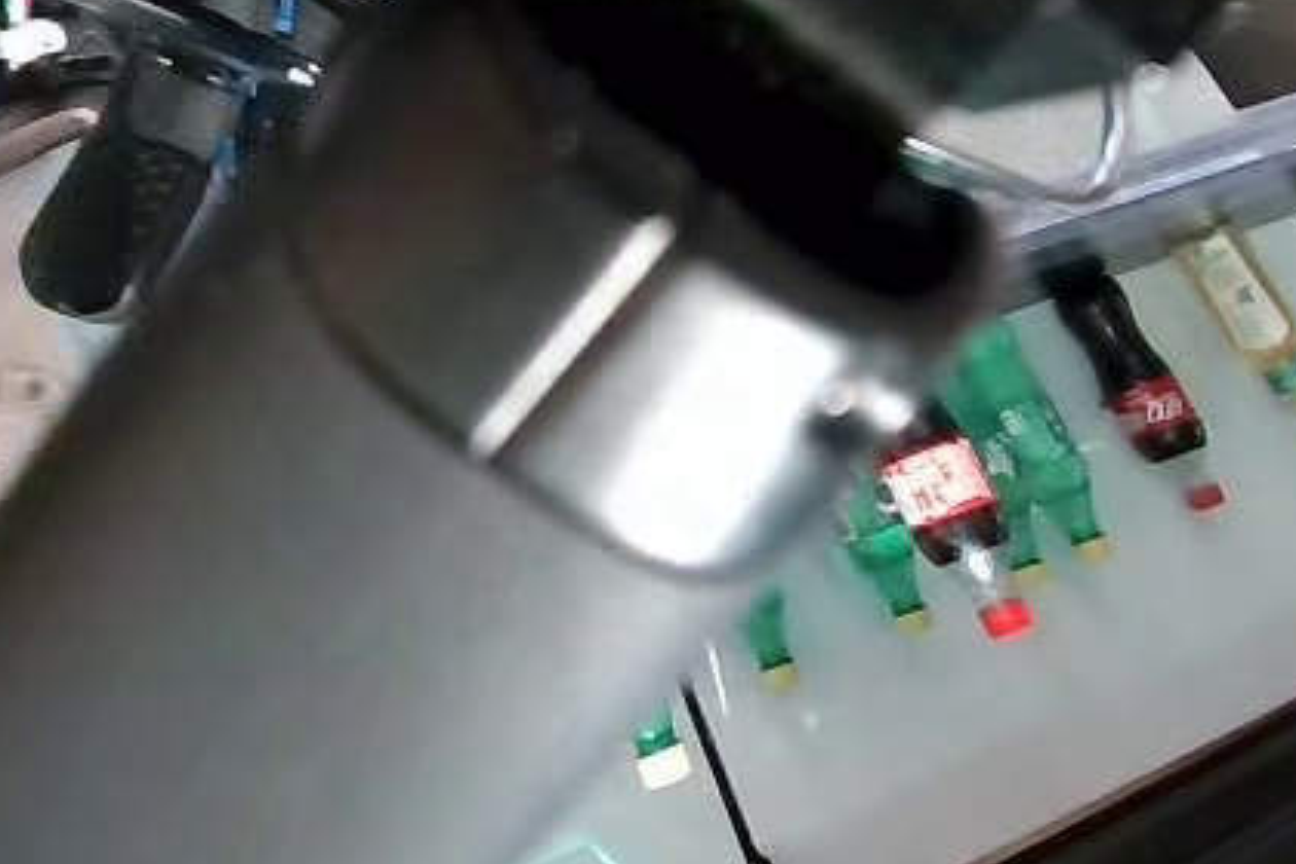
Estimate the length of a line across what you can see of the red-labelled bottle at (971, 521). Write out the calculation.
Real size ≈ 5.4 cm
Opposite edges: (924, 553), (998, 503)
Size in pixels = √((998 - 924)² + (553 - 503)²) = 89 px
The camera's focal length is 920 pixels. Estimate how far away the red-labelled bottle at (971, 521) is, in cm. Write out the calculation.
Distance = focal length · real size / size in pixels = 920 · 5.4 / 89 = 55.8 cm
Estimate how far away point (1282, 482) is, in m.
0.80
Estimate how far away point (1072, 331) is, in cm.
84.0
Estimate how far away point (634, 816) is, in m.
0.69
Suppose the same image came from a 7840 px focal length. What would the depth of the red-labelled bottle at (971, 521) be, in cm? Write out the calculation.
Distance = focal length · real size / size in pixels = 7840 · 5.4 / 89 = 475.7 cm
